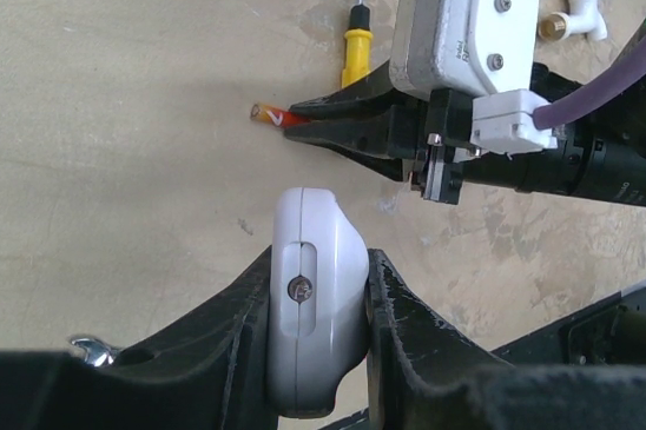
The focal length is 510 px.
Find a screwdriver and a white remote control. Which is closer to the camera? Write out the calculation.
Screwdriver: at (360, 32), depth ~ 33.5 cm
White remote control: at (317, 324), depth ~ 10.2 cm
Comparison: 10.2 < 33.5
Answer: white remote control
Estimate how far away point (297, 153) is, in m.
0.325
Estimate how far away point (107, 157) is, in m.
0.257
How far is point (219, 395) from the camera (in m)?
0.065
